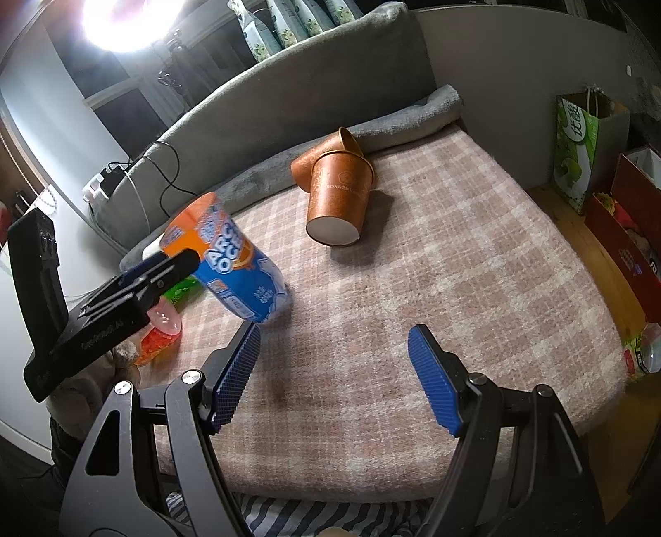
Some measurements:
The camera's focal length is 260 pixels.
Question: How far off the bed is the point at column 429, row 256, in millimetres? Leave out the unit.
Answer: 0

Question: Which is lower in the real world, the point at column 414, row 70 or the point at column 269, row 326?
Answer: point at column 269, row 326

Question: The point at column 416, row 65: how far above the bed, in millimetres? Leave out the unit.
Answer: 97

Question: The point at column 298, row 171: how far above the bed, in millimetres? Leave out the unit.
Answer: 46

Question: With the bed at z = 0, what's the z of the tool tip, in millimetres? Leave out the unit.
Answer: 69

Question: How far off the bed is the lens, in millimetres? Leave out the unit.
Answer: 180

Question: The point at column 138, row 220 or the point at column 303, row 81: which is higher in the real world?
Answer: point at column 303, row 81

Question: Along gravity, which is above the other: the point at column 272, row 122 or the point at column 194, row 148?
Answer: point at column 194, row 148

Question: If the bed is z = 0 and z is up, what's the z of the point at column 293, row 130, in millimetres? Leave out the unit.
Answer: 70

